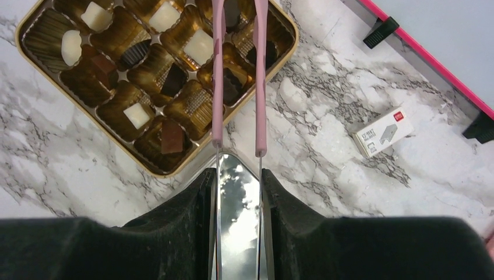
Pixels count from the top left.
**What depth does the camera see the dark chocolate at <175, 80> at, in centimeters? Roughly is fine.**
24 cm

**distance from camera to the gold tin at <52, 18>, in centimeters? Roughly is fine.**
22 cm

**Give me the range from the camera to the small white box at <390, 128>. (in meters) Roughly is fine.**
0.26 m

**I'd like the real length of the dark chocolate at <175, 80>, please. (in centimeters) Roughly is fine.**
3 cm

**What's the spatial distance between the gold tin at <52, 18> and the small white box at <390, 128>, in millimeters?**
335 mm

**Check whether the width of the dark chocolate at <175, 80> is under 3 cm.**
Yes

